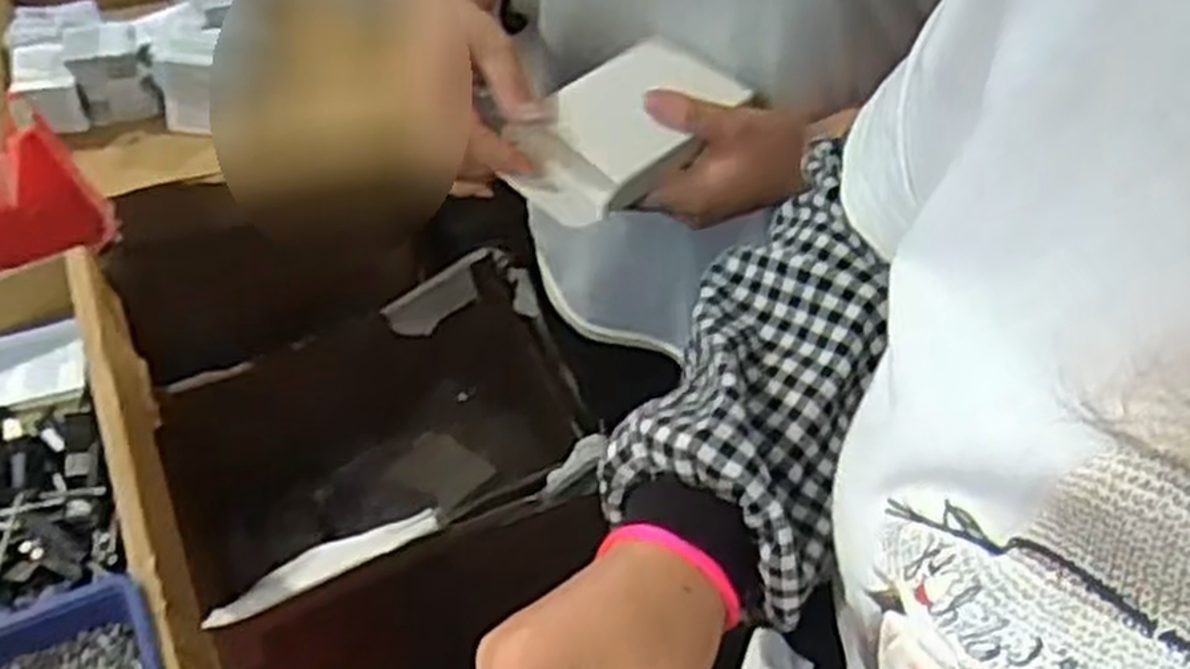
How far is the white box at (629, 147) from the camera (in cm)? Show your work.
Opposite edges: (524, 197), (713, 66)
Actual size ≈ 12.0 cm
Size in pixels = √((713 − 524)² + (197 − 66)²) = 230 px
Focal length ≈ 1050 px
Depth = focal length × actual size / size in pixels = 1050 × 12.0 / 230 = 54.8 cm
